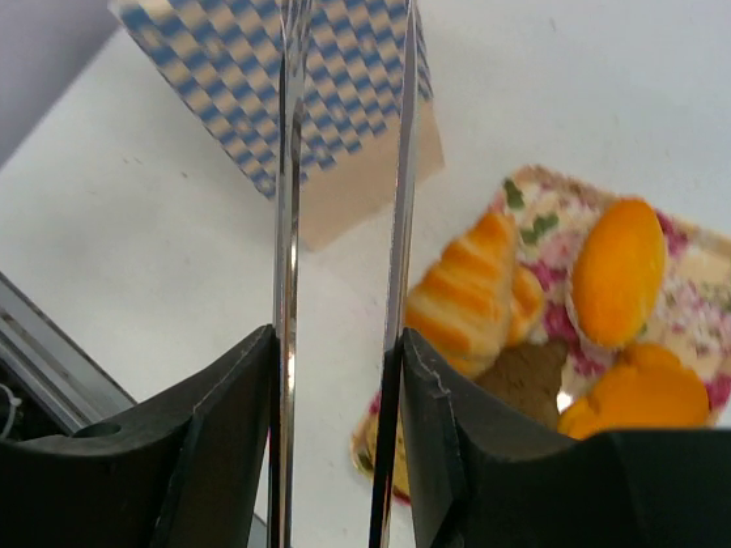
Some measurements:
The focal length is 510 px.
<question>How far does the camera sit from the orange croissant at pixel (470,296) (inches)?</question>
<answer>About 13.2 inches from the camera.</answer>
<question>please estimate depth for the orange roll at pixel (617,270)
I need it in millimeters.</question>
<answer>It's roughly 354 millimeters from the lens.</answer>
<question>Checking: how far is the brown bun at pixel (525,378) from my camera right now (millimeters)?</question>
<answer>Looks like 347 millimeters.</answer>
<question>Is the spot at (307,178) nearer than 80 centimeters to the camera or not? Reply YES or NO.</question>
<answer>YES</answer>
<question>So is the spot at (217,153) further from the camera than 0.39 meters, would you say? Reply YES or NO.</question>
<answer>YES</answer>
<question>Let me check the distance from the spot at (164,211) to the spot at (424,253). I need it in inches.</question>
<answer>roughly 11.4 inches</answer>
